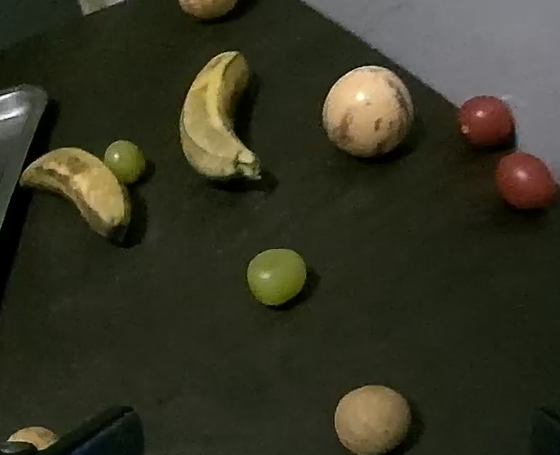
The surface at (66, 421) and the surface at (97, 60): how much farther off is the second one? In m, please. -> 0.252 m
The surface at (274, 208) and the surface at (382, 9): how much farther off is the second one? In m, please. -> 0.087 m
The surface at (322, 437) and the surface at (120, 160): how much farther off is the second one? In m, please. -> 0.123 m
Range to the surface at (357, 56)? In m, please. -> 0.456 m
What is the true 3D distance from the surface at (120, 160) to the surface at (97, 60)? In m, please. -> 0.197 m
